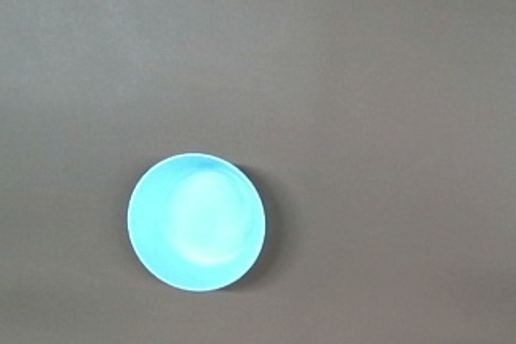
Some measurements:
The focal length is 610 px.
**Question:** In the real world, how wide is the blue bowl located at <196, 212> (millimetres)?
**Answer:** 119 millimetres

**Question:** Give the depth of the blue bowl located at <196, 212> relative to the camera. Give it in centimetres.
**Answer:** 55.9 centimetres

